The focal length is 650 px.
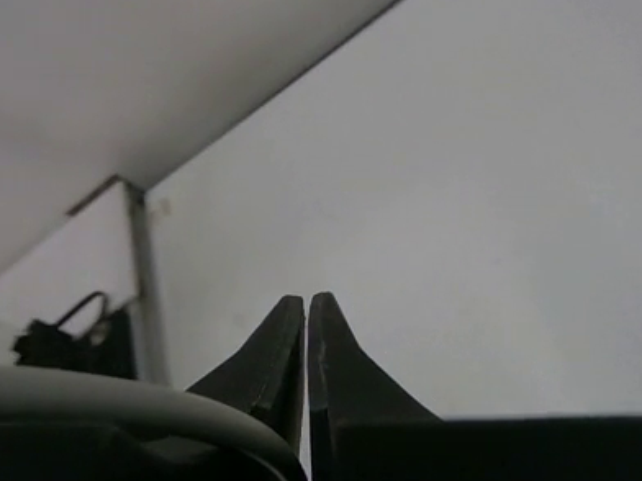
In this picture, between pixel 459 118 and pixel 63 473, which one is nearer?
pixel 63 473

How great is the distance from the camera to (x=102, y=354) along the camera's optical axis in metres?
0.69

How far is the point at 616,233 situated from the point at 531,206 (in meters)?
0.07

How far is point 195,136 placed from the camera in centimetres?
83.4

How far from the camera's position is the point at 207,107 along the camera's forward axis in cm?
80.8

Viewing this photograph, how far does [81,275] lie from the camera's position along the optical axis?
0.78m

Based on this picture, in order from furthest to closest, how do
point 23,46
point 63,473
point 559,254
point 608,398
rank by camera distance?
point 23,46, point 559,254, point 608,398, point 63,473

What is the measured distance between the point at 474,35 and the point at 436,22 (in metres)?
0.05

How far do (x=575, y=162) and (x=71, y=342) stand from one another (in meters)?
0.48

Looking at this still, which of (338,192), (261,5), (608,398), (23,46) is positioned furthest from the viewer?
(261,5)

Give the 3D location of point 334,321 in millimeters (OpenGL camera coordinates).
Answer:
(3, -15, -125)

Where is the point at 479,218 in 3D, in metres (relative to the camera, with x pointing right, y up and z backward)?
(0.125, 0.018, -0.512)

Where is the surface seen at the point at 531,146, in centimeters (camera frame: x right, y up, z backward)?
(16.8, 7.5, -51.3)

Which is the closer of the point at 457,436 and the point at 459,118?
the point at 457,436

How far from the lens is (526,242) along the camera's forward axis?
0.48 metres

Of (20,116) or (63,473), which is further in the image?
(20,116)

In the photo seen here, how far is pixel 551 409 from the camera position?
1.364 feet

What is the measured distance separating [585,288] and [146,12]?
53.2cm

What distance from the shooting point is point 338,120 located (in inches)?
25.90

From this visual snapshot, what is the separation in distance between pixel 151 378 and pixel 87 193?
31.8 cm

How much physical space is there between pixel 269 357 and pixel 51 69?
704mm

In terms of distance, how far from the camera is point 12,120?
73.8 centimetres

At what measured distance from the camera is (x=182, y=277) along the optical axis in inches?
26.85
